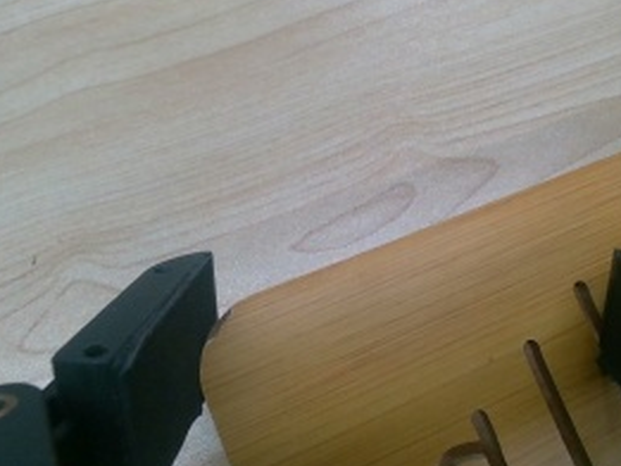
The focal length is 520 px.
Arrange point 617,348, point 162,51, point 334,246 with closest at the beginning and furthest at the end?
1. point 617,348
2. point 334,246
3. point 162,51

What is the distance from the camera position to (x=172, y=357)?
0.253 ft

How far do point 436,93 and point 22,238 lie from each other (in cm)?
11.7

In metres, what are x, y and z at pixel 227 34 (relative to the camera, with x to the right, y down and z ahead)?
(-0.024, -0.058, 0.156)

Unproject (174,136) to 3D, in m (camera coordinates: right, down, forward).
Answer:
(-0.036, -0.026, 0.145)

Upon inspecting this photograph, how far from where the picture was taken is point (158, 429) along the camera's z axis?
0.072 metres

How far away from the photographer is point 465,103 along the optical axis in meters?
0.148

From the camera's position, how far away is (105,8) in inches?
6.28

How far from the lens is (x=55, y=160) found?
0.471ft

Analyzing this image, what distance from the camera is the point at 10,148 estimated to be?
0.145 meters

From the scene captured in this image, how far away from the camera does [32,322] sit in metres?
0.129

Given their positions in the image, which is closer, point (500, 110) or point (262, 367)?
point (262, 367)

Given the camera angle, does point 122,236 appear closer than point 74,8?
Yes

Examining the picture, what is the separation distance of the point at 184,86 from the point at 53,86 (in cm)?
3.6

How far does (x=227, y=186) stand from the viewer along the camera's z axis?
0.140 meters

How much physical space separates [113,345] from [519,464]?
64mm

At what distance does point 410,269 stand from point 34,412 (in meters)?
0.058

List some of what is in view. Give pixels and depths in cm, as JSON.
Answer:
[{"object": "wooden table", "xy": [148, 110], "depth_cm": 14.8}, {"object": "slotted bamboo board", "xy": [519, 322], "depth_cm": 8.6}]
